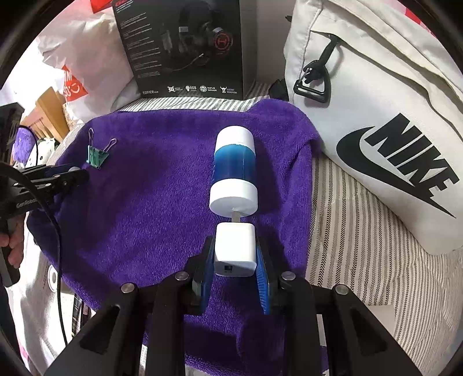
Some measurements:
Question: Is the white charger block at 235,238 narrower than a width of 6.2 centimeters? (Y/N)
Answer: Y.

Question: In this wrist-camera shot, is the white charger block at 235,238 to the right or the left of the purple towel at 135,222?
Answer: Right.

